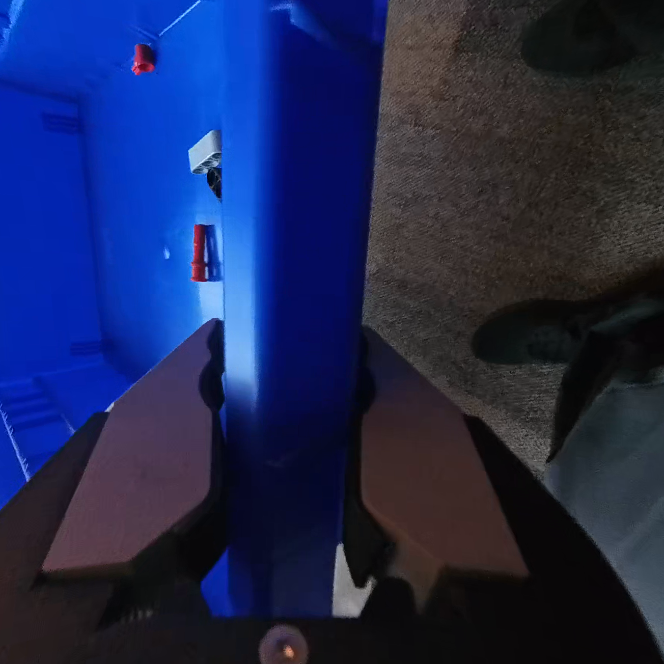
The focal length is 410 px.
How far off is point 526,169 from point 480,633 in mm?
835

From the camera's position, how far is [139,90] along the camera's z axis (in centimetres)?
21.9

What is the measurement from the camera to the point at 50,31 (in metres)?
0.198

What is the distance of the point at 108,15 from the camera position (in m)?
0.185

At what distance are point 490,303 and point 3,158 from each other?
758 mm

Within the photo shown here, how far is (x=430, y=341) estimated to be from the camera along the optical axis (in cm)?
90.0

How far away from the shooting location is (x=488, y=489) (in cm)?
7.6

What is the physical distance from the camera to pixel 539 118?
2.471 ft

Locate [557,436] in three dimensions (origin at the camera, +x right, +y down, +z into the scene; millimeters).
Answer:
(205, 100, 395)

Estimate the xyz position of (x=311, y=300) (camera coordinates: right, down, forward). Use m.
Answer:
(-0.005, -0.005, 0.080)

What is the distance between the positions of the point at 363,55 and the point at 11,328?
29.9 cm

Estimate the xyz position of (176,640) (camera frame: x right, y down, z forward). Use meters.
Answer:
(-0.019, 0.038, 0.046)

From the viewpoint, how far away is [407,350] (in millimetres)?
938

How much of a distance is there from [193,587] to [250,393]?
35mm

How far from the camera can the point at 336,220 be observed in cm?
8.0

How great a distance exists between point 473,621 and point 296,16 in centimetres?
9.3

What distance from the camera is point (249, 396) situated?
7.9 centimetres
